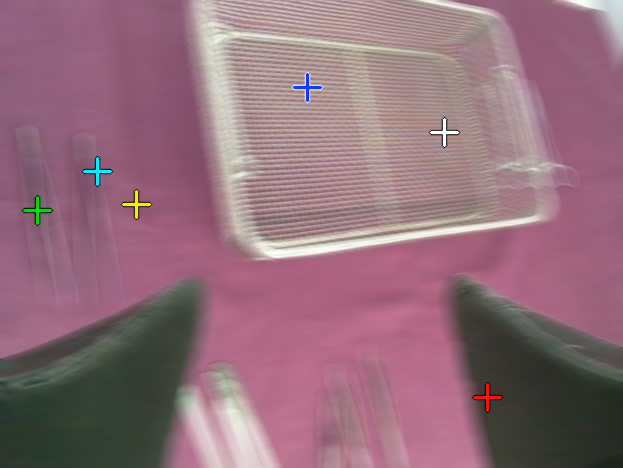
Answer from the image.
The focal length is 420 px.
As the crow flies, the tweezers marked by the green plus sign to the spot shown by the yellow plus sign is 67mm.
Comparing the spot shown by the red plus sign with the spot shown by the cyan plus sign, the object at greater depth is the spot shown by the cyan plus sign.
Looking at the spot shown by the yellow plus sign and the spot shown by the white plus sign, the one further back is the spot shown by the white plus sign.
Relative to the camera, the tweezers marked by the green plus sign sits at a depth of 311mm.
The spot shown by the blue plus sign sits 428mm from the camera.
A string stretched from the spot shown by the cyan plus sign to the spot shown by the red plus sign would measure 323mm.
